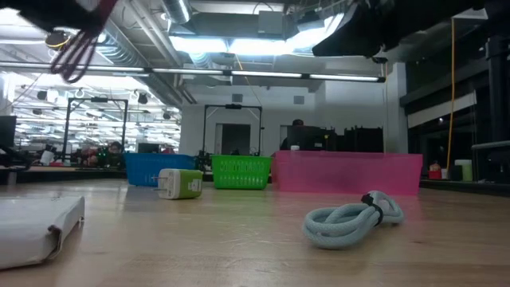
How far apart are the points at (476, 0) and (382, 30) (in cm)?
10.6
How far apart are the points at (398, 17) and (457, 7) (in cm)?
11.5
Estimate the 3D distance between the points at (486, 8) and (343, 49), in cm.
17.2
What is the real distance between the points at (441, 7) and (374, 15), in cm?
7.3
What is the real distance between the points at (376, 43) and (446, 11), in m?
0.081
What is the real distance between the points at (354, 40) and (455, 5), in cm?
10.9
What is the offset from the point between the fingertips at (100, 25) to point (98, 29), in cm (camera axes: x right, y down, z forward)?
-0.2, 0.4, 0.1
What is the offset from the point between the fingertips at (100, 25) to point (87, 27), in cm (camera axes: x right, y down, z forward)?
-1.0, 0.4, -0.4
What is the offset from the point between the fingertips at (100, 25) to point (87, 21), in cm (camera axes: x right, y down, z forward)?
-0.7, 0.0, -1.0
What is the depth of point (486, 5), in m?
0.308
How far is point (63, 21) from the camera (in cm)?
25.4
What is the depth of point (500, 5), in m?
0.288
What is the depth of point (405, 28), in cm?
24.2
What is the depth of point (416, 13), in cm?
23.5
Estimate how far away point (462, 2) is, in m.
0.287
